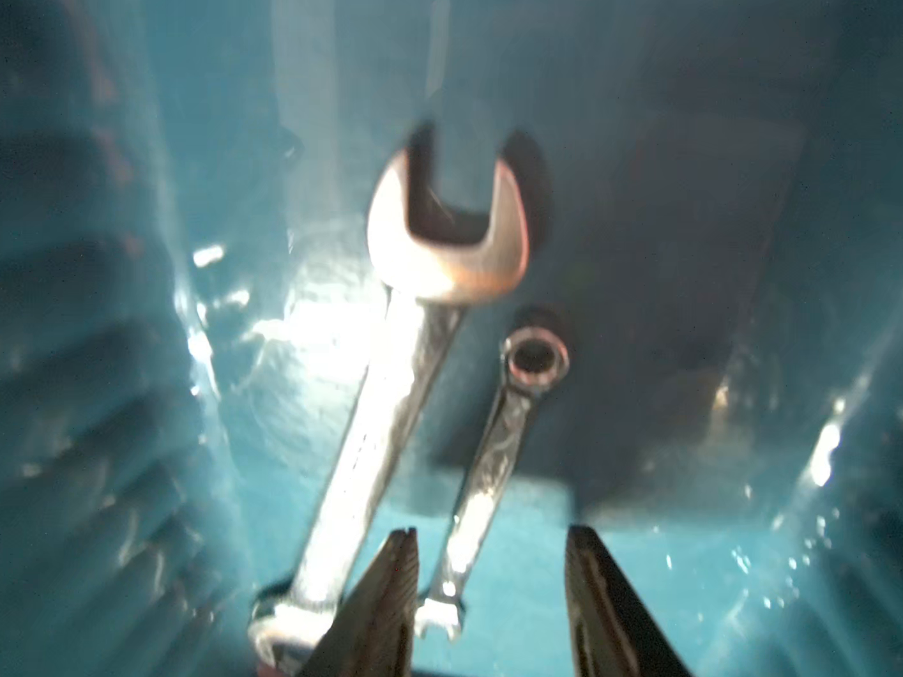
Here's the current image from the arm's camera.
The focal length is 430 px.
Question: aligned with the wrench located at (x=533, y=348) within 2.6 centimeters? True or false?
Answer: false

